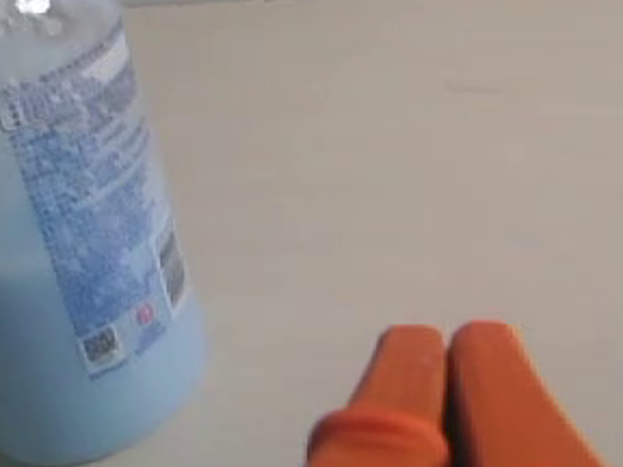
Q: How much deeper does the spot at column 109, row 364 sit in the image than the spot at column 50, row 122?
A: 2.0 inches.
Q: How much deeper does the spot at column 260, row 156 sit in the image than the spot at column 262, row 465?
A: 6.2 inches.
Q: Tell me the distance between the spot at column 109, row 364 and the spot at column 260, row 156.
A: 7.4 inches.
